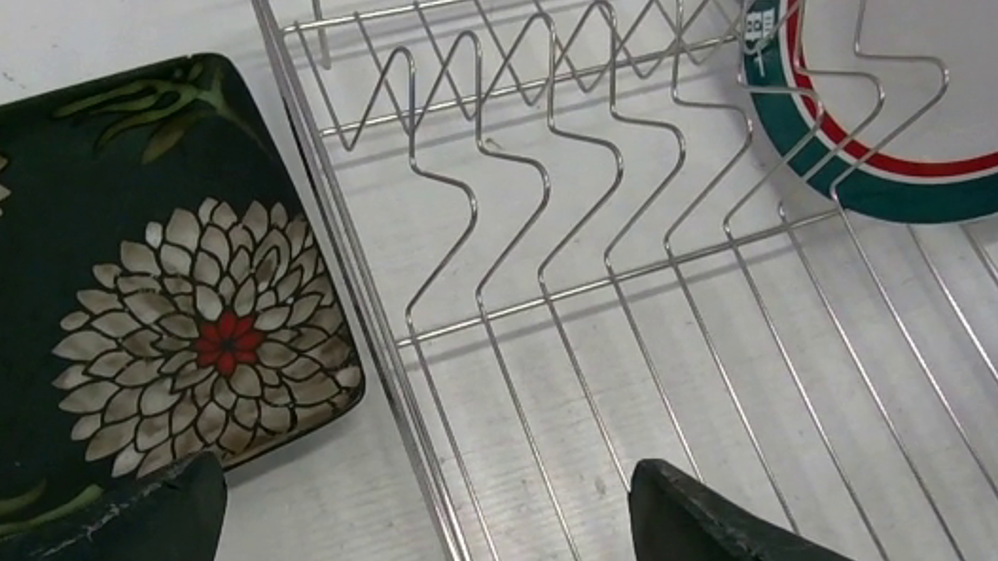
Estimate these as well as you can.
Horizontal direction the dish rack at (597, 279) must be moved in the image to align with the gripper: left.
The black floral square plate at (99, 302), compared to the dish rack at (597, 279), appears on the left side in the image.
